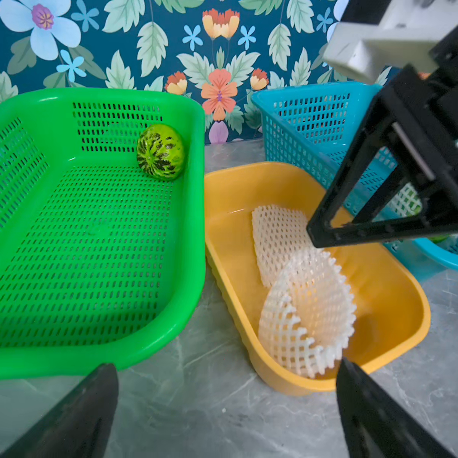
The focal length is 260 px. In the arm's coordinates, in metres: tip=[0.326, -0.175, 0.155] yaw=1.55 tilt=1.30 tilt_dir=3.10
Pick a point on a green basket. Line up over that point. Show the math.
Green basket: pixel (42, 266)
Where the gripper would land: (219, 453)
Gap right in the image ≈ -0.203 m
Gap up in the image ≈ 0.151 m
Image right, in the arm's axes = (cos(yaw), sin(yaw)) = (cos(1.55), sin(1.55)) = (0.021, 1.000)
Image up, in the arm's axes = (-sin(yaw), cos(yaw)) = (-1.000, 0.021)
Move = gap right * image right + gap up * image up = -0.203 * (0.021, 1.000) + 0.151 * (-1.000, 0.021) = (-0.155, -0.200) m
New position = tip + move = (0.326, -0.175) + (-0.155, -0.200) = (0.171, -0.375) m
Distance to move = sqrt((-0.155)^2 + (-0.200)^2) = 0.253 m
Lined up before moving (within 0.02 m)? 0.253 >= 0.02, so no
